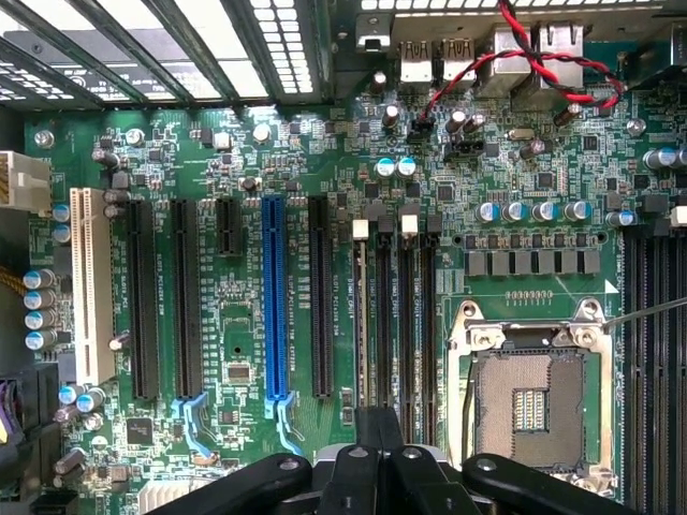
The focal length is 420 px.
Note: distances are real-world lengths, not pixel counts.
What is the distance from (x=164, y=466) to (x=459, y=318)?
0.155 metres

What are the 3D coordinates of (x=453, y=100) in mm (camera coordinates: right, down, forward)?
(50, -74, 191)

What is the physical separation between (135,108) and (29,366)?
128 mm

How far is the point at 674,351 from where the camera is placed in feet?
0.636

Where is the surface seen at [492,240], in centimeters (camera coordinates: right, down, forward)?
(6.8, -1.0, 19.3)

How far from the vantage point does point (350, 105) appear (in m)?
0.193

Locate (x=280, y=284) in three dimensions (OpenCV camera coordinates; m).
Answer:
(-0.027, 0.010, 0.187)

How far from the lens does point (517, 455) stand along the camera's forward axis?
7.65 inches

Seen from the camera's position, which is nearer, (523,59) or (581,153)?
(523,59)

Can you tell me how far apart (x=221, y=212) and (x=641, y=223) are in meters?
0.186

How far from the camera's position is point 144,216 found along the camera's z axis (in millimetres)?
189

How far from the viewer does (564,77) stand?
16.2 centimetres

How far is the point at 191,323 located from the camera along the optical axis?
7.65 inches

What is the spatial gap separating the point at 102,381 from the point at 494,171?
0.199 m

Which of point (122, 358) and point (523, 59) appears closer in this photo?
point (523, 59)

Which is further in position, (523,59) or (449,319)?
(449,319)

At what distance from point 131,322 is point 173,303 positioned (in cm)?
2.0

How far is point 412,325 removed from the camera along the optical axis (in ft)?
0.636

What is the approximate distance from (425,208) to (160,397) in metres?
0.152

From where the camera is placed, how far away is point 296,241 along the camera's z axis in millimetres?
195

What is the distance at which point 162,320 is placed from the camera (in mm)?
195
